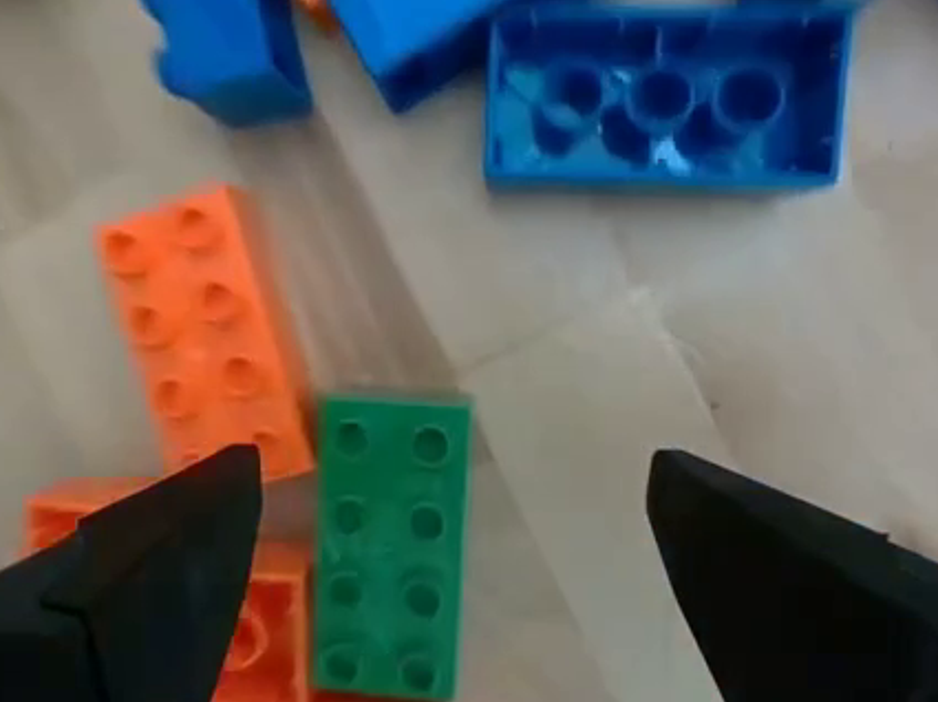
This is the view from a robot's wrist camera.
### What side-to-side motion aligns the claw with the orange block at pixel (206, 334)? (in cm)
Left by 5.1 centimeters.

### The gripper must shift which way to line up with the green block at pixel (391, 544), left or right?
Left.

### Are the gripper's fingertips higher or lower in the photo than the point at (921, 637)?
Higher.

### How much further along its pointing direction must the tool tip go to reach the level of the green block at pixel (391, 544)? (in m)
About 0.030 meters.

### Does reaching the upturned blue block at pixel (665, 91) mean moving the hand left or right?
Right.

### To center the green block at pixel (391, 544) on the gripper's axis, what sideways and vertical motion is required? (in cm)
Left by 1.2 centimeters, down by 3.5 centimeters.

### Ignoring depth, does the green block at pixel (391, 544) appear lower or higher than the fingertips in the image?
Lower.

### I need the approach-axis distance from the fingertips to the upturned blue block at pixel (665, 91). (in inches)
About 1.8 inches.

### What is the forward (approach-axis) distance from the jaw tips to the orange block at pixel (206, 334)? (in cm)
About 4.7 centimeters.

